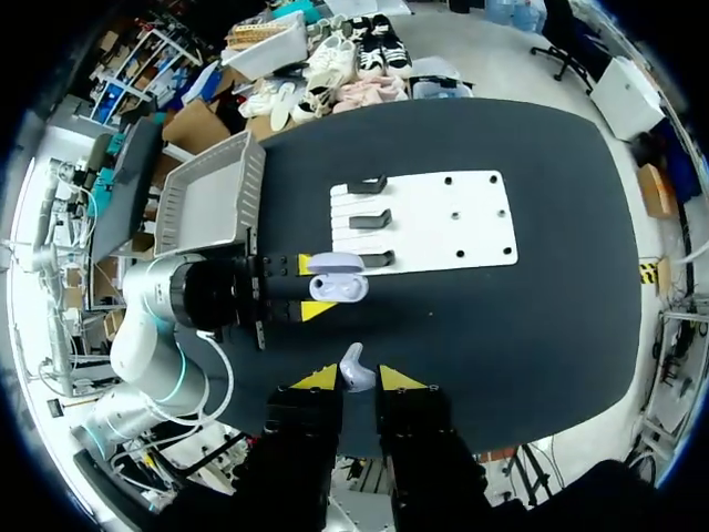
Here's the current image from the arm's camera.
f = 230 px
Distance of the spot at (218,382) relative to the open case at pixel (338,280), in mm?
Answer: About 492 millimeters, straight-line.
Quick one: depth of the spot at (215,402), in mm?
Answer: 465 millimeters or so.
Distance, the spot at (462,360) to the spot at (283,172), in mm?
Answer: I get 486 millimeters.
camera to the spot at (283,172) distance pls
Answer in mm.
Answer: Roughly 429 millimeters from the viewpoint.
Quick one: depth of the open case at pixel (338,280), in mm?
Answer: Close to 199 millimeters.
